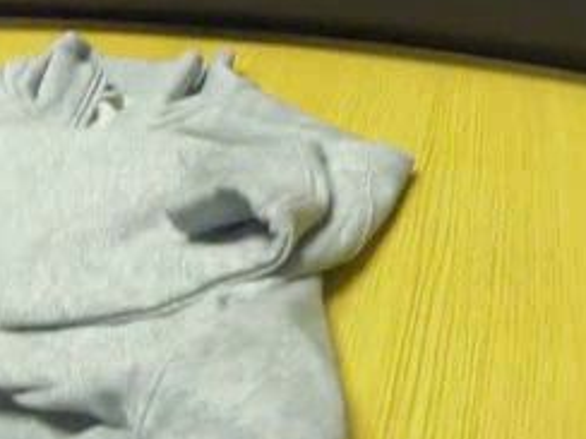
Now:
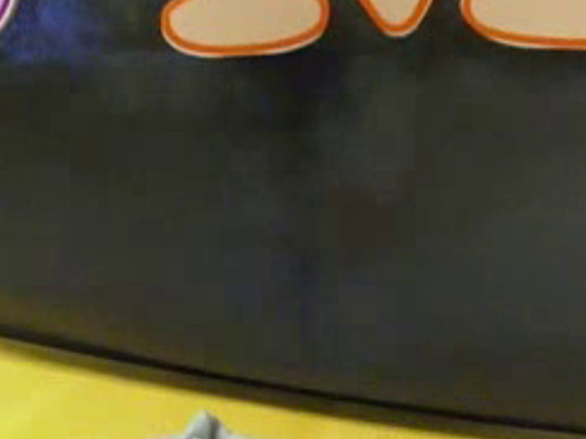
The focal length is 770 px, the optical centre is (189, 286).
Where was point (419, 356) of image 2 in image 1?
out of view
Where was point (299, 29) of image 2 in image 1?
out of view
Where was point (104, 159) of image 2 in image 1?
out of view
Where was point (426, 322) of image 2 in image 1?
out of view
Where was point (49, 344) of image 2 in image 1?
out of view
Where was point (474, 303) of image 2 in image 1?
out of view
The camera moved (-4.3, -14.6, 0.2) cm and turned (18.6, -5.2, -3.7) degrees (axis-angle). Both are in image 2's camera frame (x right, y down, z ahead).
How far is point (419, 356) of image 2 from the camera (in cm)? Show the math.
Same point in image 1: out of view, so can't triangulate
Depth by eye ≈ 61.7 cm
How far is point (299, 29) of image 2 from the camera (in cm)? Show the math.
Same point in image 1: out of view, so can't triangulate
Depth by eye ≈ 54.1 cm
